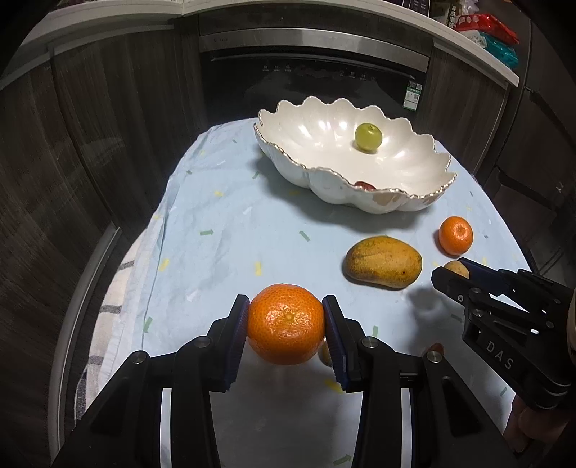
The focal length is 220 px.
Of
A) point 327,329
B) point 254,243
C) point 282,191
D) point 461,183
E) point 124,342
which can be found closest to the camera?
point 327,329

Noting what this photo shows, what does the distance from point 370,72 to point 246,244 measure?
0.523m

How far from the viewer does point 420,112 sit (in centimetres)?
45.2

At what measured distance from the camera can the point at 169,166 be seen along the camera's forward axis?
1.534 feet

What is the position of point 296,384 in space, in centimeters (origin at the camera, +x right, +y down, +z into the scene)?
(0.8, 10.1, 13.8)

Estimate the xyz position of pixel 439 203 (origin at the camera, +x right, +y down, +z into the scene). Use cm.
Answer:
(23.3, -6.3, 27.2)

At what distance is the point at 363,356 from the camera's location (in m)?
0.069

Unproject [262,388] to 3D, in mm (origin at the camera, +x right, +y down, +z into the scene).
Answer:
(-17, 103, 135)

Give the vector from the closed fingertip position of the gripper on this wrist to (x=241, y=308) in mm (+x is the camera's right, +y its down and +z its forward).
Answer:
(-21, -5, -30)

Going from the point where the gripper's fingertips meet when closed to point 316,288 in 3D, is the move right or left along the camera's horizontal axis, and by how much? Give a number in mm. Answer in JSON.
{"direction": "right", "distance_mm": 27}

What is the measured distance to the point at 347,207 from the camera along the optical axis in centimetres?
25.5

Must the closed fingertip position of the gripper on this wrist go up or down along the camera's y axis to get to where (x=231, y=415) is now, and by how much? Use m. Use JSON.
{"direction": "down", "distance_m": 0.087}

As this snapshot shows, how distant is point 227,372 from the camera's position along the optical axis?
65 millimetres

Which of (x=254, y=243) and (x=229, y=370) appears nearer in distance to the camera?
(x=229, y=370)

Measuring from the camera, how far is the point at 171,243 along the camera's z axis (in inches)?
8.26

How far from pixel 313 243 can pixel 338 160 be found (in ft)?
0.537

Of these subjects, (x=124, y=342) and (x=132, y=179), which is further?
(x=132, y=179)

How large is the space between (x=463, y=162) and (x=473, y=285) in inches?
28.27

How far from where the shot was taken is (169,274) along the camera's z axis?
0.189 metres

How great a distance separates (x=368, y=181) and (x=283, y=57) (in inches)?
15.55

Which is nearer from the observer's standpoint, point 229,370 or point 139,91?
point 229,370

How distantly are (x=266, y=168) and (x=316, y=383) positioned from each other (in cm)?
26.6

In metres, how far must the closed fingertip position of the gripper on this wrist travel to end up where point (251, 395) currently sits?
0.077

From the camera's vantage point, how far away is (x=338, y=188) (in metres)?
0.192

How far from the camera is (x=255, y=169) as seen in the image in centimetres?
29.3

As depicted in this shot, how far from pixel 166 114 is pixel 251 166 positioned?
1.037 feet

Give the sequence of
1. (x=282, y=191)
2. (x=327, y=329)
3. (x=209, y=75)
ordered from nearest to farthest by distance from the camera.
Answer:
(x=327, y=329), (x=282, y=191), (x=209, y=75)
